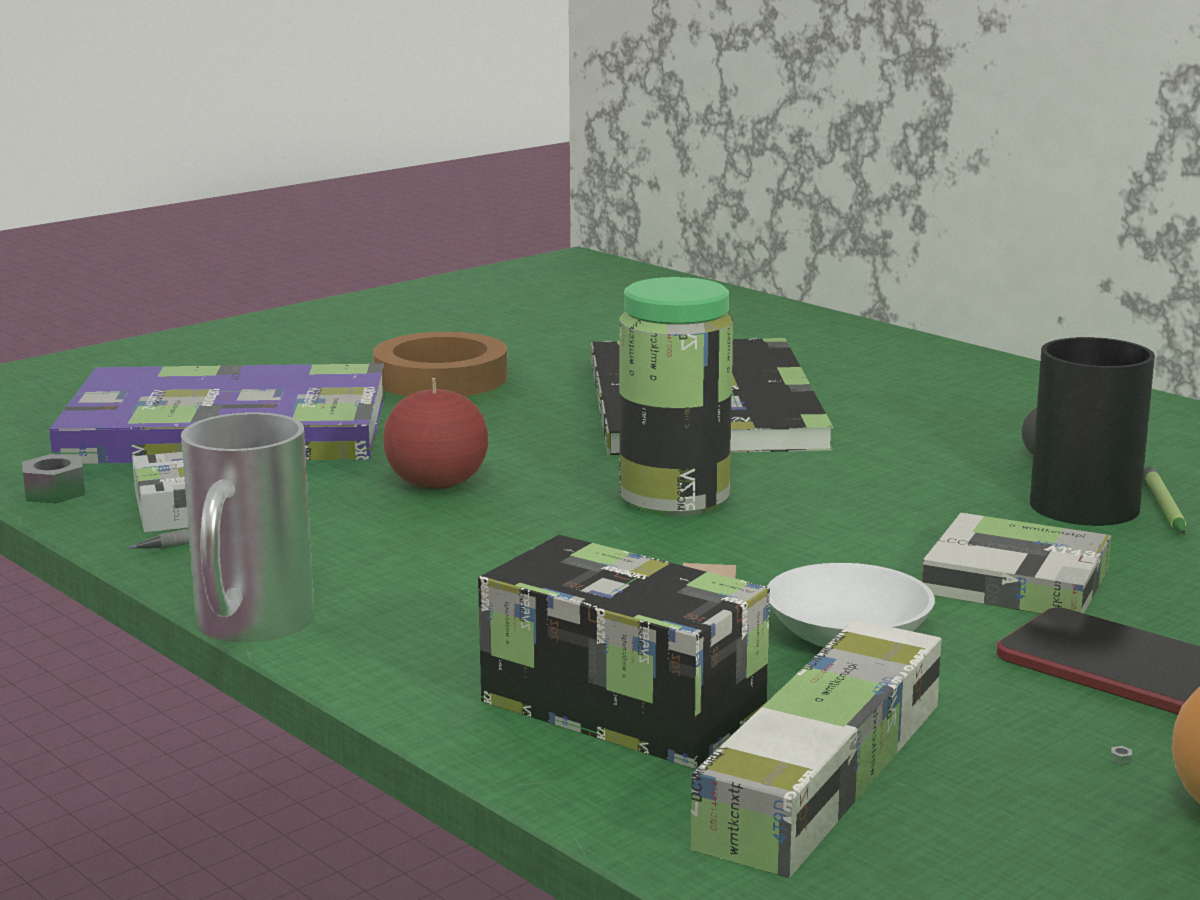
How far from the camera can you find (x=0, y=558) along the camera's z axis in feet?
10.494

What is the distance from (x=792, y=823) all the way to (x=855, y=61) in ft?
3.224

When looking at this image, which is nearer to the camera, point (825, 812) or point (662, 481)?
point (825, 812)

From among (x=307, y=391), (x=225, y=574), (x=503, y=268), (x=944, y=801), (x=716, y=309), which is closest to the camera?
(x=944, y=801)

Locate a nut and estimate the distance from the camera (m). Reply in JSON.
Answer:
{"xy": [1121, 755], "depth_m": 0.917}

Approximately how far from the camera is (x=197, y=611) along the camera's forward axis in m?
1.068

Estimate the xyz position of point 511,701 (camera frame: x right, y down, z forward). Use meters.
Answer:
(-0.045, 0.129, 0.972)

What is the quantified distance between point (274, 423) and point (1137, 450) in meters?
0.545

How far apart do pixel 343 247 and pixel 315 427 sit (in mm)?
4131

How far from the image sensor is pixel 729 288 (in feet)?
5.934

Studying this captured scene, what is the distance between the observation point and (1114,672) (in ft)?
3.270

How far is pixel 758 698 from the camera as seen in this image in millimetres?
959

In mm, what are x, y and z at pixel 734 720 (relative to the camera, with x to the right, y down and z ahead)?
(67, 134, 941)

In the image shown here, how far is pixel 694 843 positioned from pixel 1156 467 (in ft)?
2.018

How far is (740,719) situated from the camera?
94.7cm

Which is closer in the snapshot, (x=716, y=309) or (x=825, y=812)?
(x=825, y=812)

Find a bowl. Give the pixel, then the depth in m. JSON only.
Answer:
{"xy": [847, 599], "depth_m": 1.089}

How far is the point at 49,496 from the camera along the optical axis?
1263 mm

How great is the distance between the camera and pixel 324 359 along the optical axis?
1585 mm
